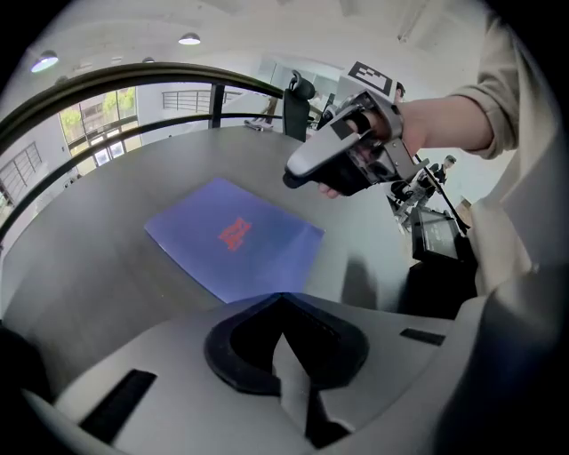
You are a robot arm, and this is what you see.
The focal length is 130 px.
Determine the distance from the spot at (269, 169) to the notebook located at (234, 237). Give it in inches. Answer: approx. 8.7 inches
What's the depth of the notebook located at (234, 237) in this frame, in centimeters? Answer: approx. 16.7 centimeters
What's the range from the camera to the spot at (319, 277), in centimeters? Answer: approx. 17.2 centimeters
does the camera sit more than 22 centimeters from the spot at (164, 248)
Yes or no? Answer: no
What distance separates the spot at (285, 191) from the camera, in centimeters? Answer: approx. 27.2 centimeters
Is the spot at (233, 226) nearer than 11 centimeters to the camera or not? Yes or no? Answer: no
